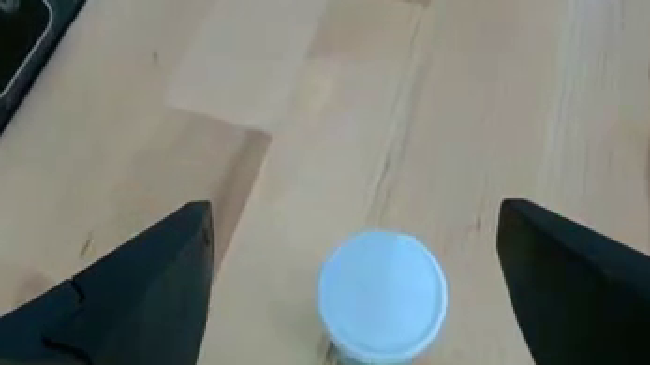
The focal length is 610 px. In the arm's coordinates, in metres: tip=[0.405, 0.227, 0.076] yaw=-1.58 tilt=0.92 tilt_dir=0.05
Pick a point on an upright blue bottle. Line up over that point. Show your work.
Upright blue bottle: at (381, 302)
Spot straight below the gripper: (367, 261)
Gap right in the image ≈ 0.002 m
Gap up in the image ≈ -0.008 m
Image right, in the arm's axes = (cos(yaw), sin(yaw)) = (cos(-1.58), sin(-1.58)) = (-0.009, -1.000)
Image up, in the arm's axes = (-sin(yaw), cos(yaw)) = (1.000, -0.009)
Move = gap right × image right + gap up × image up = 0.002 × (-0.009, -1.000) + (-0.008) × (1.000, -0.009) = (-0.008, -0.002) m
Goal = tip + move = (0.405, 0.227) + (-0.008, -0.002) = (0.397, 0.225) m
Length of the move = √((-0.008)² + (-0.002)²) = 0.008 m
Already lined up (within 0.02 m)? 0.008 < 0.02, so yes
